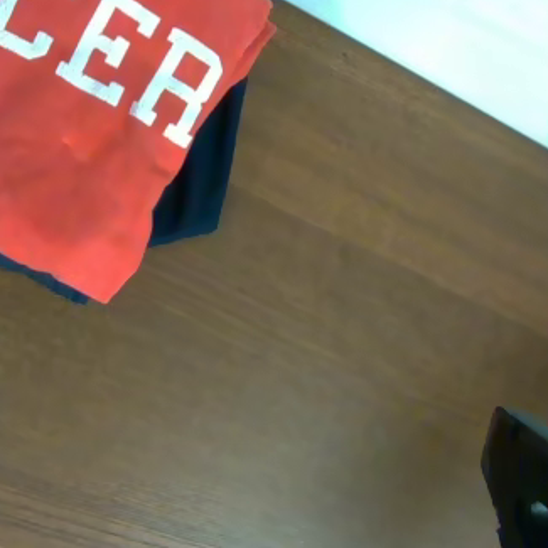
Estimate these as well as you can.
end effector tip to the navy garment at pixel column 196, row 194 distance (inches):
11.3
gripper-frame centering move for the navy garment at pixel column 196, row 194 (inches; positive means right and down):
[-0.8, 2.4]
